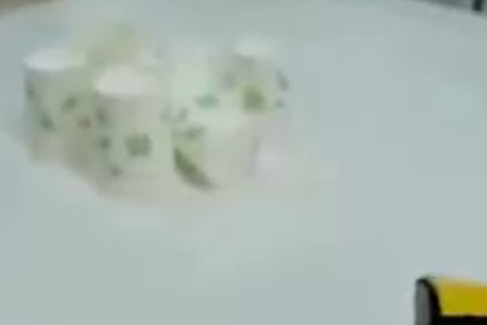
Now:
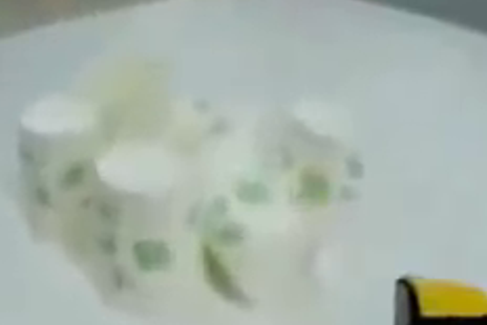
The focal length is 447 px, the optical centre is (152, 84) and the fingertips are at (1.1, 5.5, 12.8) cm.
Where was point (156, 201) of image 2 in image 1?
[141, 102]
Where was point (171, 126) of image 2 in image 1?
[140, 68]
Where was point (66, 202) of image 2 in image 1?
[67, 123]
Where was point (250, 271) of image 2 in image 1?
[211, 160]
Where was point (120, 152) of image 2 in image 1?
[111, 75]
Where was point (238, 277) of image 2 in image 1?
[201, 166]
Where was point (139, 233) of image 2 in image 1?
[128, 129]
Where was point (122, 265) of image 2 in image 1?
[115, 157]
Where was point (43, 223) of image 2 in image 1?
[44, 146]
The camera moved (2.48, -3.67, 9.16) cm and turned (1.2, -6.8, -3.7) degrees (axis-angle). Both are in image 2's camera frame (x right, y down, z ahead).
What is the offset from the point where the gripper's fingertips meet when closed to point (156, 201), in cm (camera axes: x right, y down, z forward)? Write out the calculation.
Match in image 1: (141, 102)
Lens distortion: small
Without the rotation = (141, 102) rotated by (-1.2, 6.8, 3.7) degrees = (193, 112)
Parallax in y = 112 - 201 = -89 px
Pixels from centre = 112 - 84 = 28 px
Depth = (focal length * move down - pixels from centre * move ahead) / parallax = (447 * (-3.67) - 28 * 9.16) / (-89) = (-1640.49 - 256.48) / (-89) = -1896.97 / (-89) = 21.3 cm
Right of the camera = (x - centre x) * depth / focal length = (156 - 152) * 21.3 / 447 = 0.2 cm
Down from the camera = (y - centre y) * depth / focal length = (201 - 84) * 21.3 / 447 = 5.6 cm
Offset = (right, down, depth) - fingertips = (0.2, 5.6, 21.3) - (1.1, 5.5, 12.8) = (-0.9, 0.1, 8.5) cm
Between the fingers? no
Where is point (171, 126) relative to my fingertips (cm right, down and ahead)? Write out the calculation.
Match in image 1: (140, 68)
Lens distortion: small
Without the rotation = (140, 68) rotated by (-1.2, 6.8, 3.7) degrees = (194, 78)
Parallax in y = 78 - 126 = -48 px
Pixels from centre = 78 - 84 = -6 px
Depth = (focal length * move down - pixels from centre * move ahead) / parallax = (447 * (-3.67) - (-6) * 9.16) / (-48) = (-1640.49 - (-54.96)) / (-48) = -1585.53 / (-48) = 33.0 cm
Right of the camera = (x - centre x) * depth / focal length = (171 - 152) * 33.0 / 447 = 1.4 cm
Down from the camera = (y - centre y) * depth / focal length = (126 - 84) * 33.0 / 447 = 3.1 cm
Offset = (right, down, depth) - fingertips = (1.4, 3.1, 33.0) - (1.1, 5.5, 12.8) = (0.3, -2.4, 20.2) cm
Between the fingers? no
